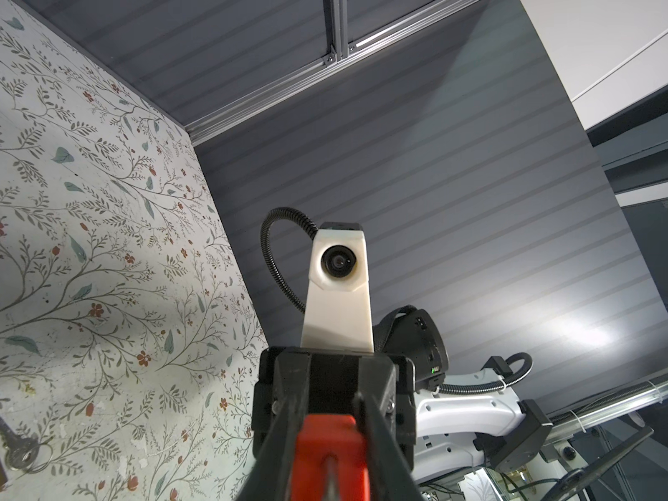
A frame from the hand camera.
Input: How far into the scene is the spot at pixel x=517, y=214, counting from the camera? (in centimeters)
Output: Approximately 72.8 cm.
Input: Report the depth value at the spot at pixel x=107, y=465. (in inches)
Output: Approximately 9.9 in.
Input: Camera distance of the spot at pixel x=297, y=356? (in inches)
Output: Approximately 6.3 in.
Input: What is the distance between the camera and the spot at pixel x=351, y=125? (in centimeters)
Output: Approximately 76.2 cm.
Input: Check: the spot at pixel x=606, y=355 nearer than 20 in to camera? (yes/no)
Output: No.
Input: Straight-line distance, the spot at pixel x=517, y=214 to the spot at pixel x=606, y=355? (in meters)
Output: Approximately 0.384 m.
